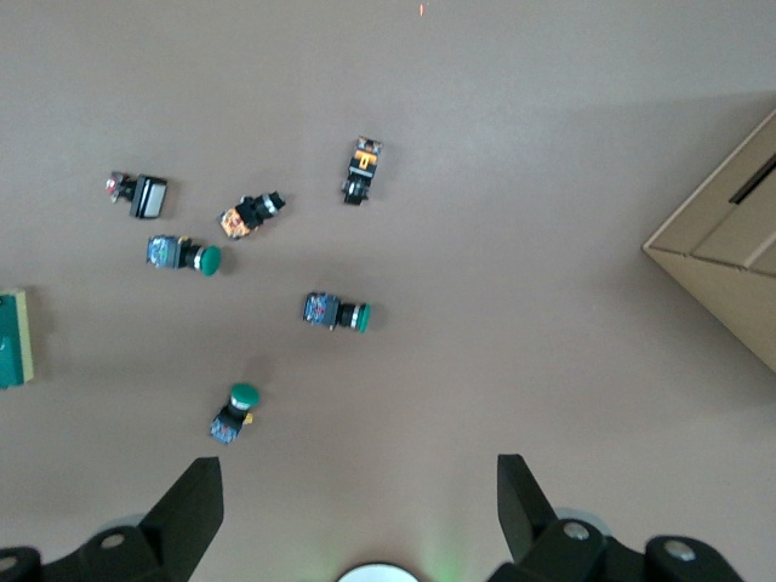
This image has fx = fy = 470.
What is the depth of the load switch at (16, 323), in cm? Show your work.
Physical span ≈ 12.5 cm
Endpoints: (16, 289), (16, 386)
Apparent span = 386 - 289 = 97 px
Depth = focal length × physical span / apparent span = 470 × 12.5 / 97 = 60.6 cm
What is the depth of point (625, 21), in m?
0.525
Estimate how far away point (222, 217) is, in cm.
55.1
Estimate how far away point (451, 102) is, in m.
0.546
